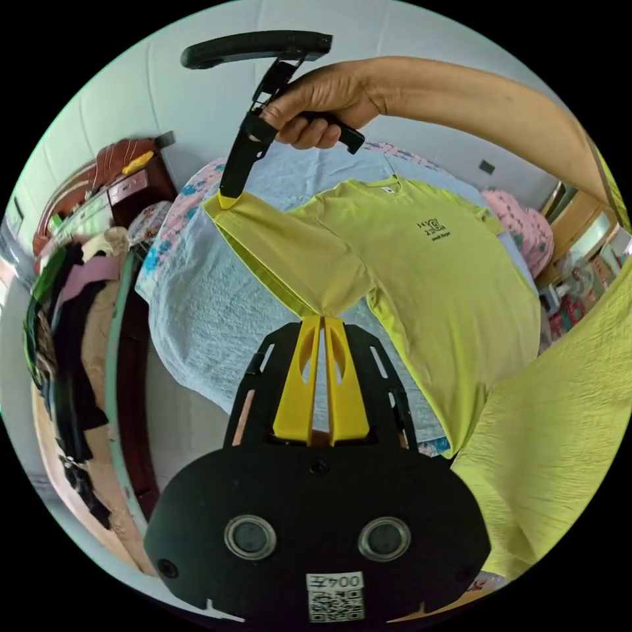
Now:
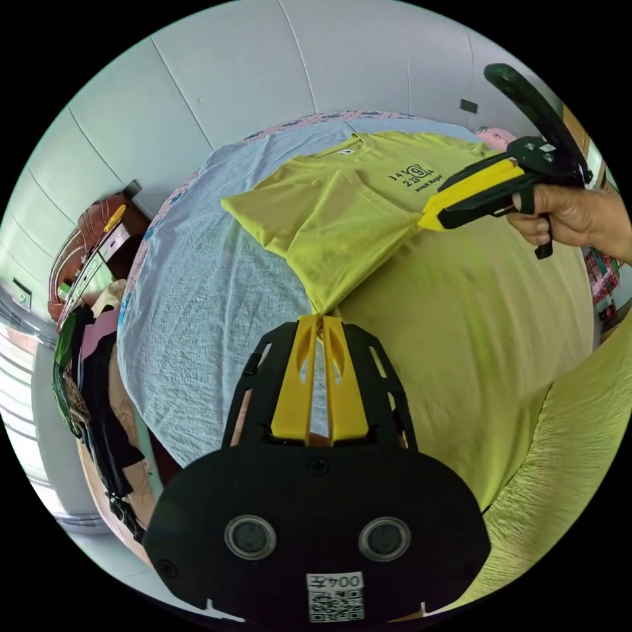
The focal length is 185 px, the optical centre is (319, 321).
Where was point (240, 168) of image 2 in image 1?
[296, 166]
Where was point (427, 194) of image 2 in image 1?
[438, 244]
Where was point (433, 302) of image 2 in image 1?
[432, 311]
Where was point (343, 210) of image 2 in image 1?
[387, 240]
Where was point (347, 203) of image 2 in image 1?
[389, 235]
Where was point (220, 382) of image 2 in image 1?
hidden
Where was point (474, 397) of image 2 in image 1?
[450, 366]
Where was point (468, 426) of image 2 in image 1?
[447, 382]
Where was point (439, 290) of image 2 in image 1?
[436, 305]
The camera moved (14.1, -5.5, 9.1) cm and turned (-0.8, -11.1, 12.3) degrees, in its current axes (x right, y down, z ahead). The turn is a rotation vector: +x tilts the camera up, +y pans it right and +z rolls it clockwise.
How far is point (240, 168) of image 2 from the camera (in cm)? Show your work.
Same point in image 1: (296, 166)
Lens distortion: too large to triangulate
Depth by eye ≈ 40.1 cm
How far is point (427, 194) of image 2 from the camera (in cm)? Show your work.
Same point in image 1: (438, 244)
Lens distortion: too large to triangulate
Depth by eye ≈ 23.4 cm
